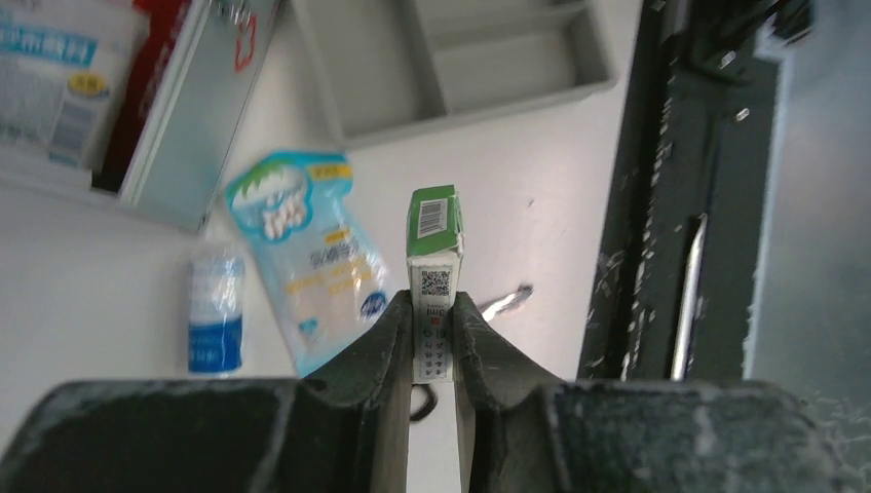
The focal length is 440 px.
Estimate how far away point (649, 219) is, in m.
0.389
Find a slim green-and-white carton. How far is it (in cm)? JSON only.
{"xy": [433, 243], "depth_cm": 12.1}
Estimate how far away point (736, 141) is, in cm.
41.3
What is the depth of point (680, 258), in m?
0.393
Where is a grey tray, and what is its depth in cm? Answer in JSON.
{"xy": [427, 66], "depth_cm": 33.9}
